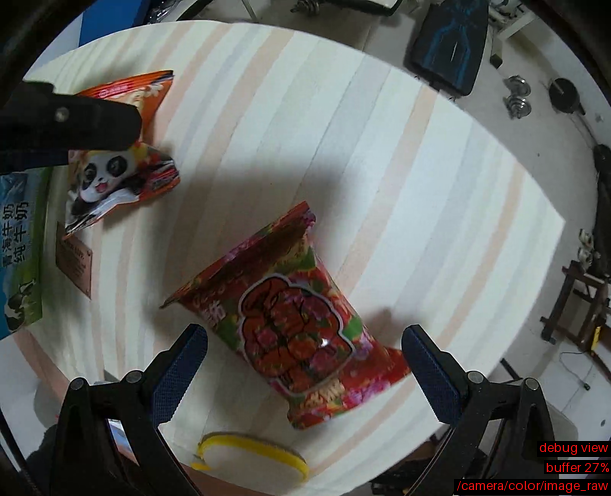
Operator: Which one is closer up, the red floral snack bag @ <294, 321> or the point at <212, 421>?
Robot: The red floral snack bag @ <294, 321>.
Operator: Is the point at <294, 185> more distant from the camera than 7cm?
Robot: Yes.
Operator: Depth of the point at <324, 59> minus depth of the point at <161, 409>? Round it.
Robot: Approximately 4cm.
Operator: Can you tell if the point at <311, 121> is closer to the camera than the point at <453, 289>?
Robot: Yes.
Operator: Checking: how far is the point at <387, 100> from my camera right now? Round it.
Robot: Approximately 11cm.
